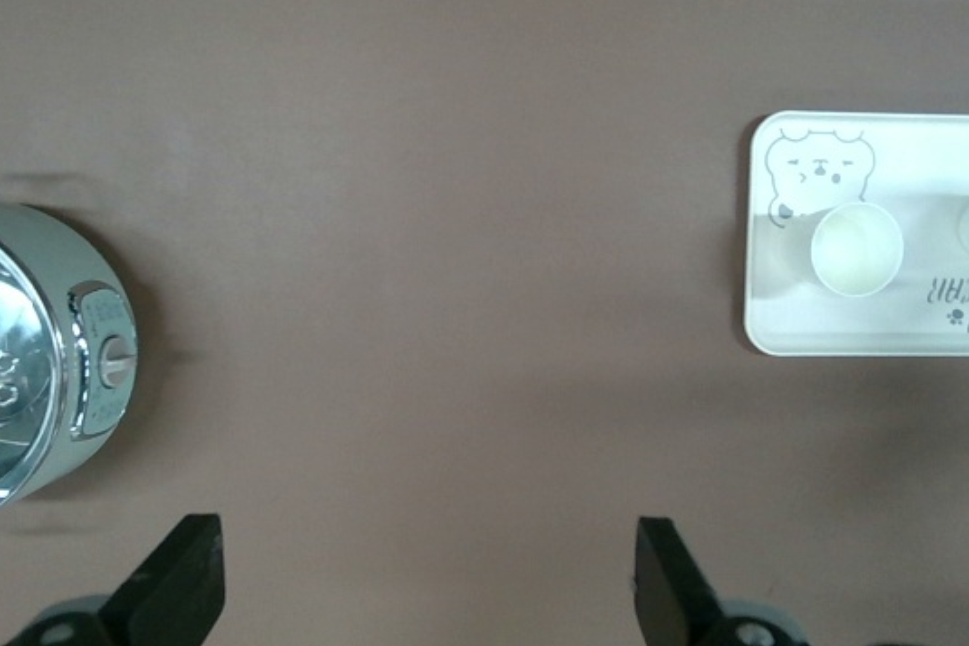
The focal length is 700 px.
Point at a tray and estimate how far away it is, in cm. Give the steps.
Pixel: (951, 301)
Edges: (895, 114), (895, 355)
Apparent span = 355 - 114 = 241 px
Physical span ~ 22.3 cm
Distance from the camera = focal length * physical span / apparent span = 700 * 22.3 / 241 = 64.8 cm
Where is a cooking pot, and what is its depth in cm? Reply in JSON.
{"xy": [9, 319], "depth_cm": 52.5}
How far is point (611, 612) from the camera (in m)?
0.664
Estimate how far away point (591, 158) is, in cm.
63.3
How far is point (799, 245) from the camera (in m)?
0.640
